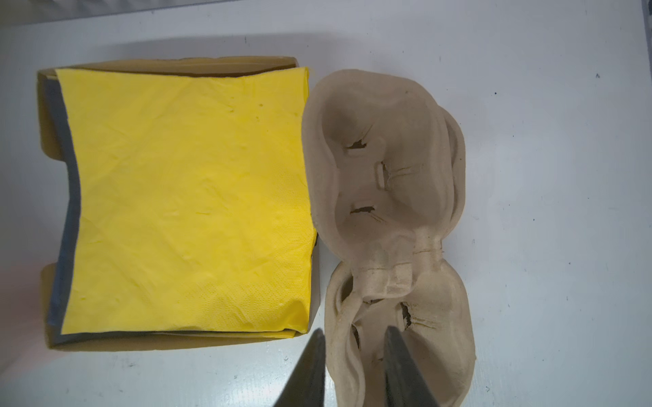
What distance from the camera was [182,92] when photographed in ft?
0.62

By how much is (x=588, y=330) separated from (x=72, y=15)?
62.4cm

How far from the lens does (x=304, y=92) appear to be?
0.18 metres

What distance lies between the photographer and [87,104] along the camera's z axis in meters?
0.19

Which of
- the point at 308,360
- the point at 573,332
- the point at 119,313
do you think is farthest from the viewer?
the point at 573,332

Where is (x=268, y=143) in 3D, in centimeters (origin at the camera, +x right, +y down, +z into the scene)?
(-6.3, -5.2, 18.8)

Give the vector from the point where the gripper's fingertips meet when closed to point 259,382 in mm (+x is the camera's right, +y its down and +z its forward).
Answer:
(-86, 111, 135)

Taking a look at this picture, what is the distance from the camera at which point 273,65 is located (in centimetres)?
18.3

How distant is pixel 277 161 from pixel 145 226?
0.12 metres

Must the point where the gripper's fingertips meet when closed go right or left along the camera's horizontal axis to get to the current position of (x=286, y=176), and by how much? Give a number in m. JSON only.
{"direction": "left", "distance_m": 0.047}

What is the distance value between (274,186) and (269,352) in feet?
0.53

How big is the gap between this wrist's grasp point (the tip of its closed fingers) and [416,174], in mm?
117

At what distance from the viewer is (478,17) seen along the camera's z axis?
245 mm

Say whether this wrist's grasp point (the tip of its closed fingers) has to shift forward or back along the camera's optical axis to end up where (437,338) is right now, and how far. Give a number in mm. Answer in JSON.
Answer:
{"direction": "forward", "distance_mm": 62}

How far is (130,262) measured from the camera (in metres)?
0.19

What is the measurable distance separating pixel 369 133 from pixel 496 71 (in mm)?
174

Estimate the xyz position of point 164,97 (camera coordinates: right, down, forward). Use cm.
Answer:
(-15.2, -9.0, 19.1)

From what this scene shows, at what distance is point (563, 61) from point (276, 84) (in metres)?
0.30

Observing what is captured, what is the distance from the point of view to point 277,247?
0.19 meters

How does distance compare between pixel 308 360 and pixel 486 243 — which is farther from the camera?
pixel 486 243

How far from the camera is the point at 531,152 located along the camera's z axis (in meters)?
0.24

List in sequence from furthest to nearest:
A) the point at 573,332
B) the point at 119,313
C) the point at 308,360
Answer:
1. the point at 573,332
2. the point at 119,313
3. the point at 308,360

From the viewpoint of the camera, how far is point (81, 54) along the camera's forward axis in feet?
0.81

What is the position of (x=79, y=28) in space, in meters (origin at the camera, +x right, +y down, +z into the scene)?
(-0.288, -0.185, 0.248)

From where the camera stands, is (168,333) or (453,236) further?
(453,236)

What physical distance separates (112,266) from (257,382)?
163 millimetres

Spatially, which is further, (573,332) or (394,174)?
(573,332)
